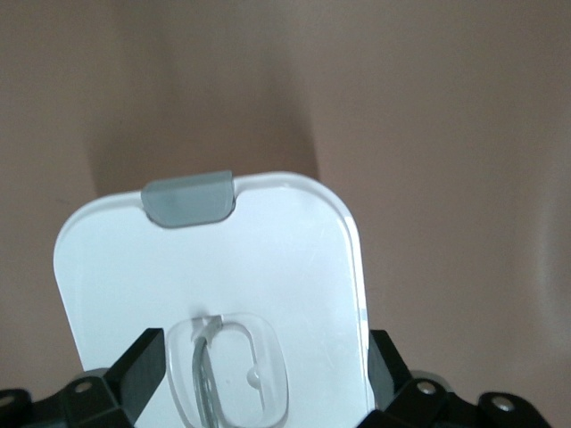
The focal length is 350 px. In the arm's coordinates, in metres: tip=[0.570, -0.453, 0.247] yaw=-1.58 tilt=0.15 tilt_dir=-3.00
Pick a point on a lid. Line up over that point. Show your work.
Lid: pixel (251, 281)
Going straight down, the gripper lands at: (271, 269)
Offset right in the picture ~ -0.016 m
Offset up in the picture ~ -0.010 m
Picture right, in the arm's axes = (cos(yaw), sin(yaw)) = (cos(-1.58), sin(-1.58)) = (-0.009, -1.000)
Picture up, in the arm's axes = (-sin(yaw), cos(yaw)) = (1.000, -0.009)
Move = offset right * picture right + offset up * picture up = -0.016 * (-0.009, -1.000) + (-0.010) * (1.000, -0.009) = (-0.010, 0.016) m
New position = tip + move = (0.570, -0.453) + (-0.010, 0.016) = (0.560, -0.437) m
Distance to move = sqrt((-0.010)**2 + 0.016**2) = 0.019 m
Lined up before moving (within 0.02 m)? 0.019 < 0.02, so yes
